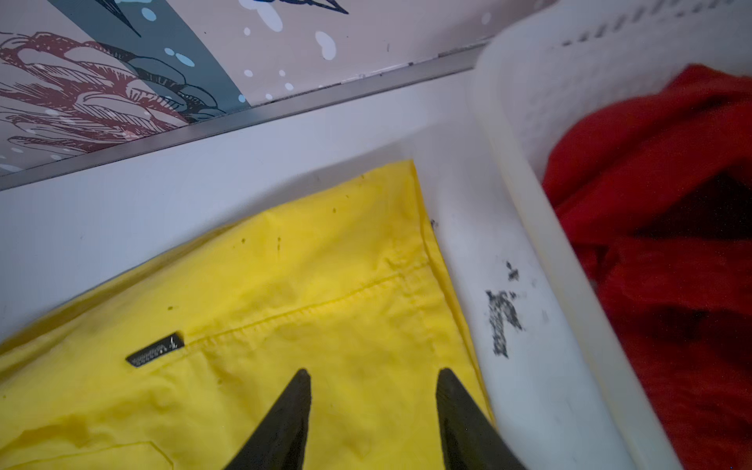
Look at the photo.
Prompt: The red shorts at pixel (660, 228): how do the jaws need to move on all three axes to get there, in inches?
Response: right: 5.8 in, up: 1.1 in and forward: 2.3 in

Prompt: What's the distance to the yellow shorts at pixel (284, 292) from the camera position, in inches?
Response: around 8.7 in

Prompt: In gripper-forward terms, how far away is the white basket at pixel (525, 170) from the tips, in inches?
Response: around 2.4 in

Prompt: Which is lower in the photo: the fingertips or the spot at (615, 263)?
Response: the fingertips

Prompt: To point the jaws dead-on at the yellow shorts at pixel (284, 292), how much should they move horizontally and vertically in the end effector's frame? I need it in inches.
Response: left: 2.9 in and down: 2.2 in

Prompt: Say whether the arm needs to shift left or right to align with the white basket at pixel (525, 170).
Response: right

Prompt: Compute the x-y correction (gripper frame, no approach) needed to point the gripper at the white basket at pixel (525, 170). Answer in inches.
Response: right: 2.9 in and up: 2.2 in

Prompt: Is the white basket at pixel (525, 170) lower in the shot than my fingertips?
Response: no

